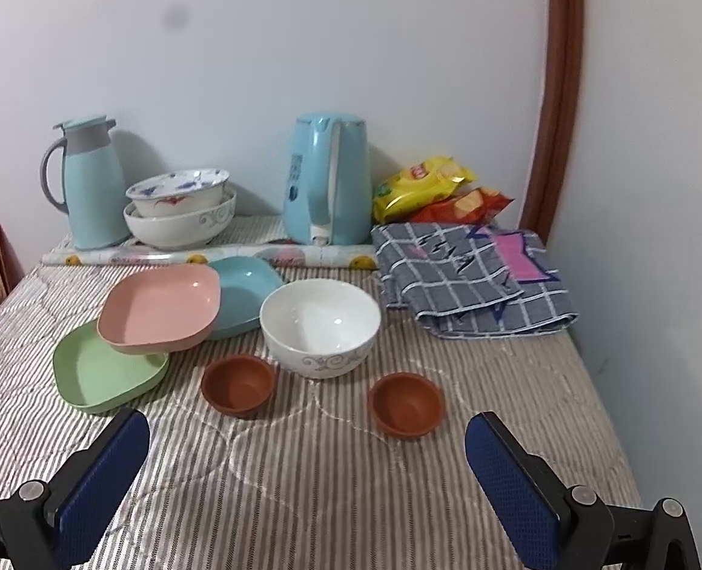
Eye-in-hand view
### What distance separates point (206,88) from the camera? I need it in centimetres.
Looks like 56.6 cm.

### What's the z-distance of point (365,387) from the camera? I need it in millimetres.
378 mm.

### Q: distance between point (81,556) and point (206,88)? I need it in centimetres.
That's roughly 69.0 cm.

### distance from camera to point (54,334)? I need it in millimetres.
Its depth is about 394 mm.

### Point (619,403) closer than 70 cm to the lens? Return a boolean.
true

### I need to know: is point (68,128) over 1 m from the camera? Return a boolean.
false

